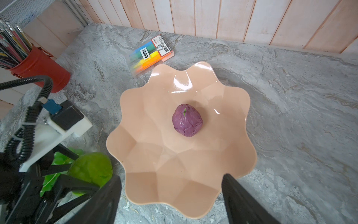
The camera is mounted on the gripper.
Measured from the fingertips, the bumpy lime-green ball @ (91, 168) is 206 mm away.
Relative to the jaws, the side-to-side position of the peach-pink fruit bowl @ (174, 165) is 10 mm to the right.
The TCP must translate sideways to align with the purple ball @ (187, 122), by 31 mm to the right.
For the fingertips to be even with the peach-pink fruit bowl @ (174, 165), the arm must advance 105 mm.
